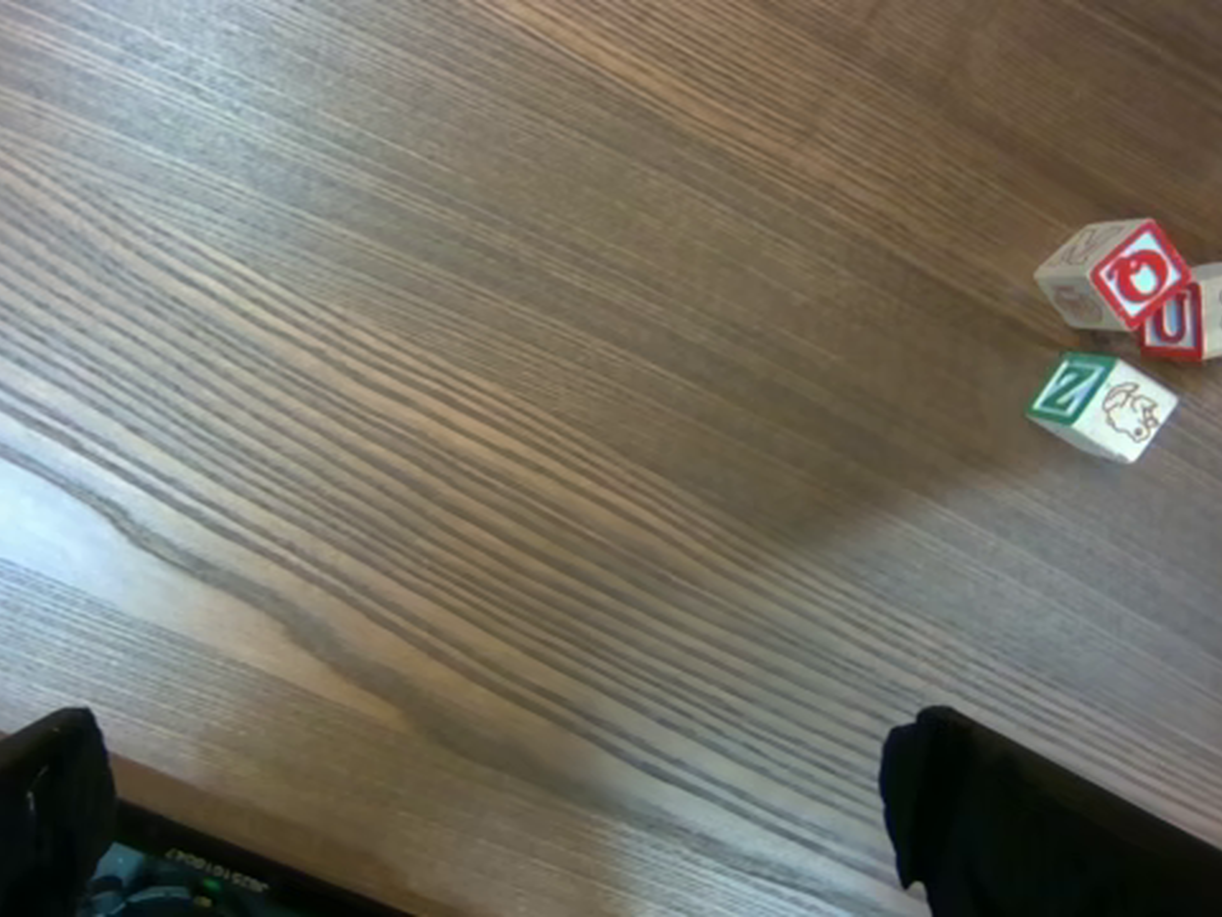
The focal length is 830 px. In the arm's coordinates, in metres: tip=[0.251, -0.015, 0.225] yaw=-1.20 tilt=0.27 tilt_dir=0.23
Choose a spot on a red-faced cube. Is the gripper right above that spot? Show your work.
Red-faced cube: at (1111, 278)
Where the gripper would land: (484, 433)
Offset right in the picture ~ 0.226 m
Offset up in the picture ~ 0.063 m
Picture right, in the arm's axes = (cos(yaw), sin(yaw)) = (cos(-1.20), sin(-1.20)) = (0.362, -0.932)
Picture up, in the arm's axes = (-sin(yaw), cos(yaw)) = (0.932, 0.362)
Move = offset right * picture right + offset up * picture up = 0.226 * (0.362, -0.932) + 0.063 * (0.932, 0.362) = (0.141, -0.188) m
Target = tip + move = (0.251, -0.015) + (0.141, -0.188) = (0.392, -0.203) m
Length of the move = sqrt(0.141**2 + (-0.188)**2) = 0.235 m
Lined up (within 0.02 m)? 0.235 >= 0.02, so no
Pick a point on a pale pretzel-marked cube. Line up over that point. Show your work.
Pale pretzel-marked cube: at (1101, 406)
Where the gripper would land: (484, 433)
Offset right in the picture ~ 0.229 m
Offset up in the picture ~ 0.016 m
Picture right, in the arm's axes = (cos(yaw), sin(yaw)) = (cos(-1.20), sin(-1.20)) = (0.362, -0.932)
Picture up, in the arm's axes = (-sin(yaw), cos(yaw)) = (0.932, 0.362)
Move = offset right * picture right + offset up * picture up = 0.229 * (0.362, -0.932) + 0.016 * (0.932, 0.362) = (0.098, -0.208) m
Target = tip + move = (0.251, -0.015) + (0.098, -0.208) = (0.349, -0.223) m
Length of the move = sqrt(0.098**2 + (-0.208)**2) = 0.230 m
Already lined up (within 0.02 m)? 0.230 >= 0.02, so no
